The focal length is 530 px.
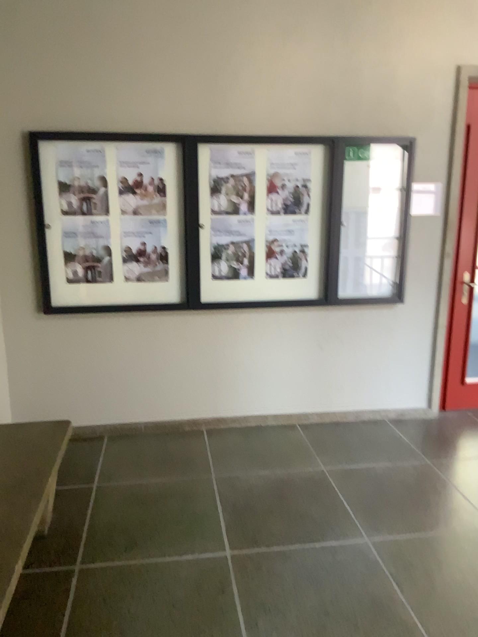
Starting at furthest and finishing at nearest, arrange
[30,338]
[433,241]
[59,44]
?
[433,241]
[30,338]
[59,44]

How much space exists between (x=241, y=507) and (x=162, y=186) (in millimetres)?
1997

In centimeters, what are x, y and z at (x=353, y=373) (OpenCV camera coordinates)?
(85, 45, 387)

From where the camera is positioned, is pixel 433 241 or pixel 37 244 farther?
pixel 433 241

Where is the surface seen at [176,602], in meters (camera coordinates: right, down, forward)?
(-0.25, 1.18, 2.14)

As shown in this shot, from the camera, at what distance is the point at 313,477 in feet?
10.1

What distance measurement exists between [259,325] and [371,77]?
180 centimetres

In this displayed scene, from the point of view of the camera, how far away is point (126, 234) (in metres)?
3.42

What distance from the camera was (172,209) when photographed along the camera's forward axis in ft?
11.2

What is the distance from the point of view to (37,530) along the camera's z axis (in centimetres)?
247

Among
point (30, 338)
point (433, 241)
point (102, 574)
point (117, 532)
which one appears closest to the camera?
point (102, 574)

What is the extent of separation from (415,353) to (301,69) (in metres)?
2.13

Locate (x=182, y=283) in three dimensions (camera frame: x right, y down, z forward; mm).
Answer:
(-377, -187, 3541)

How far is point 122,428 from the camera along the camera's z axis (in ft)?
12.0

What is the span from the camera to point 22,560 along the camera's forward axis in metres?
2.13

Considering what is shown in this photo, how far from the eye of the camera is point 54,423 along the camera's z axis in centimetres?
267

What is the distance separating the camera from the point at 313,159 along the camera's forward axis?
3482mm

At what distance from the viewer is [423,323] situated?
3.85 meters

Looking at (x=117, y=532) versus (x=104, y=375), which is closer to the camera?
(x=117, y=532)

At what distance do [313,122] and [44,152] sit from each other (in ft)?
5.61

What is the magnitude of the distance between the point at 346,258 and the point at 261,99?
119cm

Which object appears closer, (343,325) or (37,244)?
(37,244)

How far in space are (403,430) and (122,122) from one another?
110 inches
